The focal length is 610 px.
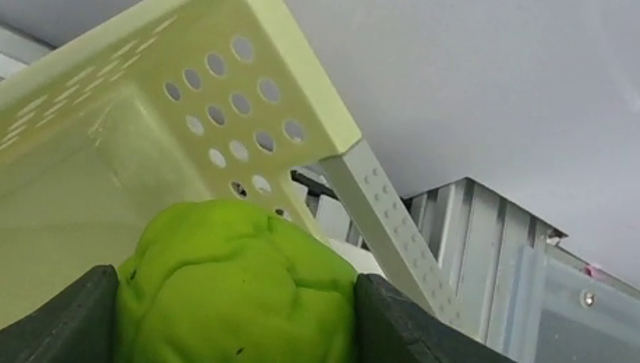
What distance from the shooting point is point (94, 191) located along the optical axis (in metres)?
0.214

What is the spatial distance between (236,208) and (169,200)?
100mm

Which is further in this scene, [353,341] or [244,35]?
[244,35]

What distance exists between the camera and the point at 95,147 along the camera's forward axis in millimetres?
215

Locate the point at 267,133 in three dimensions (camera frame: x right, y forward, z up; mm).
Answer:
(-17, 193, 15)

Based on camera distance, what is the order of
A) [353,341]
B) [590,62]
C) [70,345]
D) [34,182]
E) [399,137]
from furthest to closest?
1. [399,137]
2. [590,62]
3. [34,182]
4. [353,341]
5. [70,345]

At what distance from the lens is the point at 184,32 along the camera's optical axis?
178 mm

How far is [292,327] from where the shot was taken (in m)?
0.119

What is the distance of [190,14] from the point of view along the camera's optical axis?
16.6 cm

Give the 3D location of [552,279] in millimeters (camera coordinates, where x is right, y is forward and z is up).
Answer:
(140, 384, -60)

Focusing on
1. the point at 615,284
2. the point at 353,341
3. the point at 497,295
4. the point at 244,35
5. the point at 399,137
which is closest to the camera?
the point at 353,341

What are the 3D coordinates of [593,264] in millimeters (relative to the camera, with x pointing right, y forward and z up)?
(178, 418, -55)

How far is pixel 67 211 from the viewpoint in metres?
0.207

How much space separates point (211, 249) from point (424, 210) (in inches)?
9.40

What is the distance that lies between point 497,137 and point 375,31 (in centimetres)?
9.4

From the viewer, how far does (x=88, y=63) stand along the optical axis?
142mm

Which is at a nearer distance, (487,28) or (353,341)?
(353,341)

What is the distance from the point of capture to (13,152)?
0.639 feet

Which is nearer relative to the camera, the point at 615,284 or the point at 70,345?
the point at 70,345

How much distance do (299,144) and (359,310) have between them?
2.53 inches

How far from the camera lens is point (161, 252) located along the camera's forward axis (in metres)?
0.129

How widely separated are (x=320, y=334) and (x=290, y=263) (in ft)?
0.055

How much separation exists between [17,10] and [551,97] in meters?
0.218
